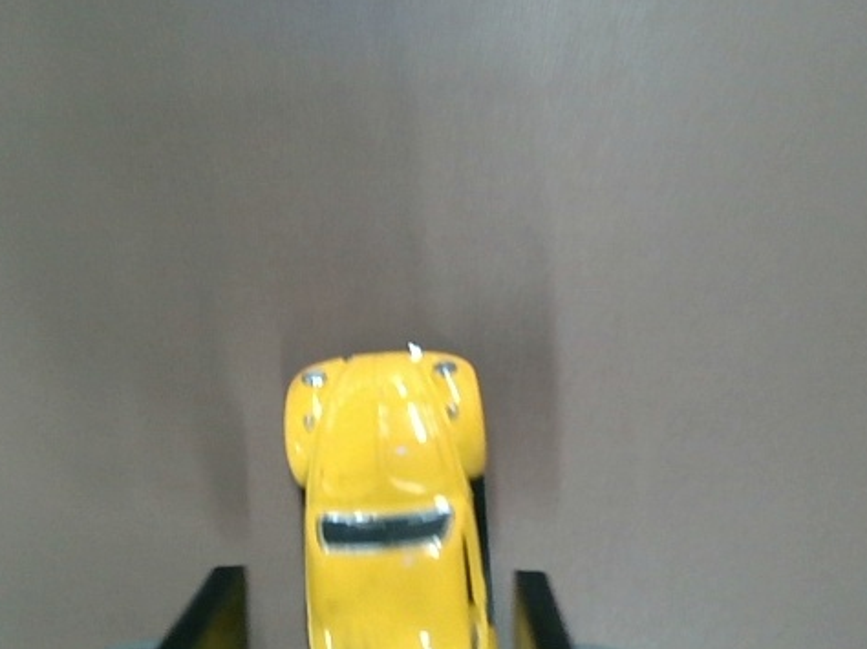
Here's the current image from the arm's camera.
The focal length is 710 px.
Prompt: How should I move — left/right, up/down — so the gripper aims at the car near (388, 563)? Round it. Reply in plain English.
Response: 0.00 metres to the right and 0.02 metres up in the gripper's own frame.

